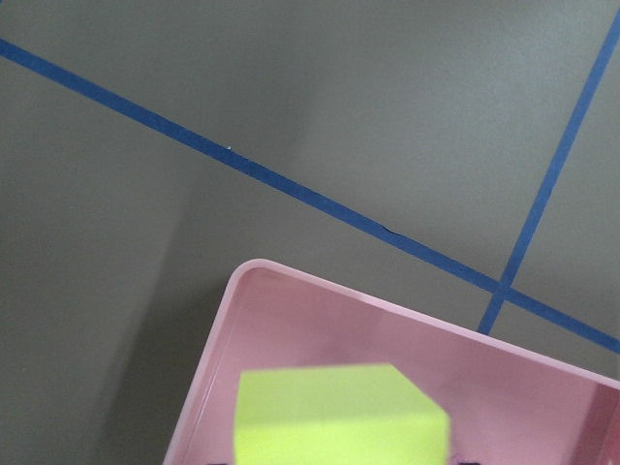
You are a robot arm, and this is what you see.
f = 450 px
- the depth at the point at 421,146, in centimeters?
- 32.7 cm.
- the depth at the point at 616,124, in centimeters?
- 34.3 cm.
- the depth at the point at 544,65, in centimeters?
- 33.5 cm.
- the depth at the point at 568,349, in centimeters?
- 34.6 cm.
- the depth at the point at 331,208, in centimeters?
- 32.1 cm.
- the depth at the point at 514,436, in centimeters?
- 34.1 cm.
